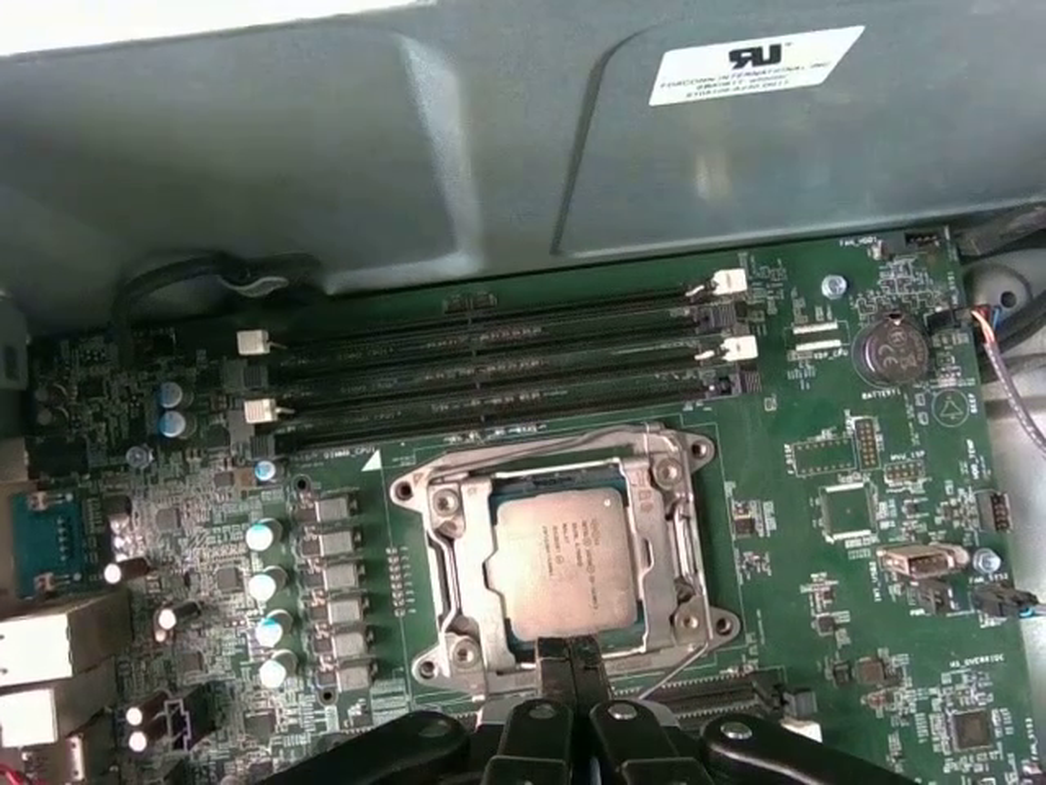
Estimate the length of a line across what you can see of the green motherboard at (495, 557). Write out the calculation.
True size ≈ 27.7 cm
Edges: (133, 598), (1005, 501)
Apparent size = √((1005 - 133)² + (598 - 501)²) = 877 px
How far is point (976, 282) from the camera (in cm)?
22.7
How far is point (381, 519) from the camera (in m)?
0.203
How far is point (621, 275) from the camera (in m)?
0.209
